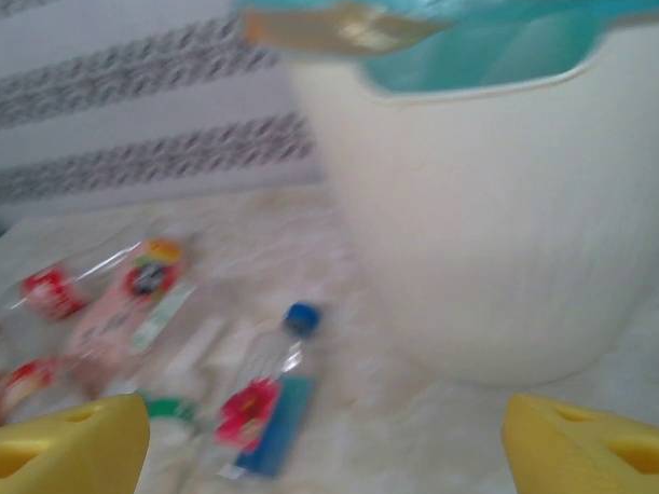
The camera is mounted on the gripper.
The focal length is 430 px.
Question: What is the depth value of the bin at [496, 229] (millimetres)? Leave out the unit.
Answer: 212

Question: How far back from the lens is the blue-capped bottle at [264, 407] (millimetres)? Leave out the unit.
Answer: 298

Question: What's the z-distance of the point at [121, 246] from the camera (millimetres)? Leave out the unit.
Answer: 540

